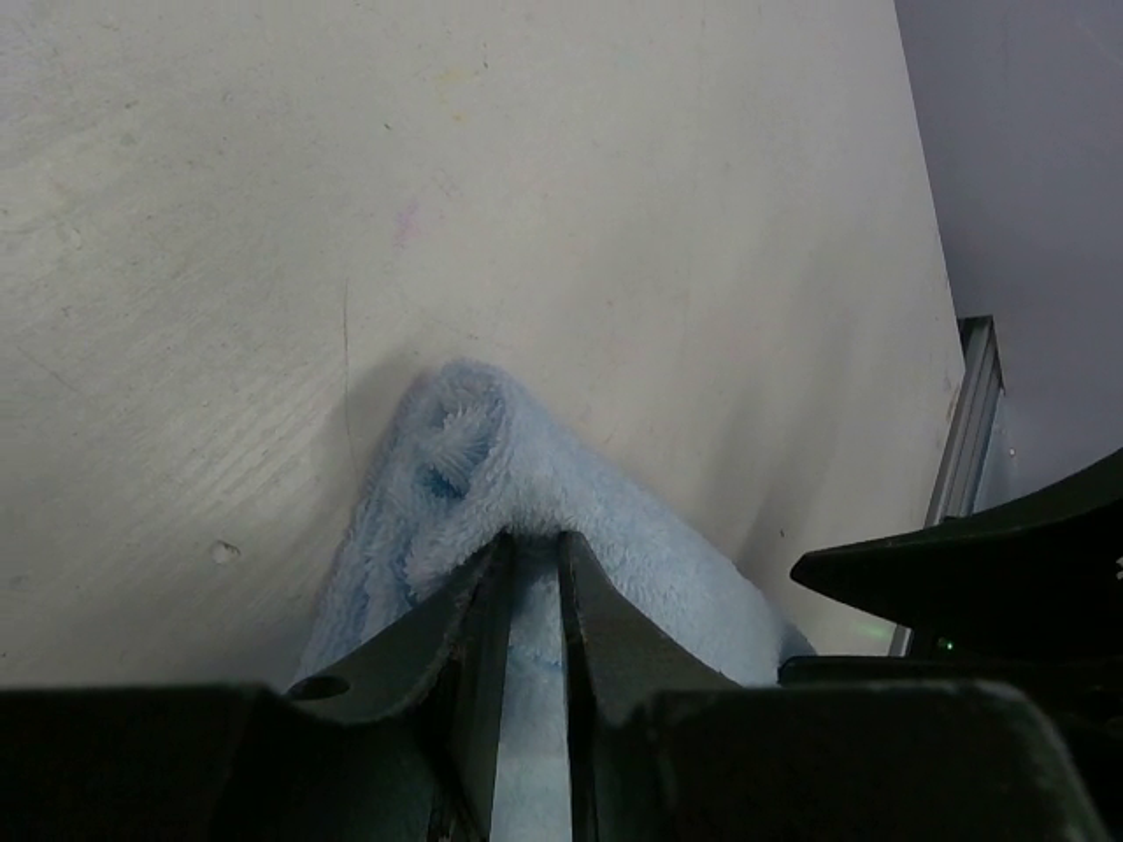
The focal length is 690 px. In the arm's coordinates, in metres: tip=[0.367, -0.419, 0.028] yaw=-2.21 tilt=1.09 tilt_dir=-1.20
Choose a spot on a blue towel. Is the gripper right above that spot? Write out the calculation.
Blue towel: pixel (474, 463)
Spot straight below the gripper: (535, 539)
Gap right in the image ≈ -0.018 m
Gap up in the image ≈ 0.016 m
Image right, in the arm's axes = (cos(yaw), sin(yaw)) = (cos(-2.21), sin(-2.21)) = (-0.597, -0.803)
Image up, in the arm's axes = (-sin(yaw), cos(yaw)) = (0.803, -0.597)
Move = gap right × image right + gap up × image up = -0.018 × (-0.597, -0.803) + 0.016 × (0.803, -0.597) = (0.024, 0.005) m
Goal = tip + move = (0.367, -0.419) + (0.024, 0.005) = (0.391, -0.414) m
Distance to move = √(0.024² + 0.005²) = 0.025 m
Lined up (within 0.02 m)? 0.025 ≥ 0.02, so no
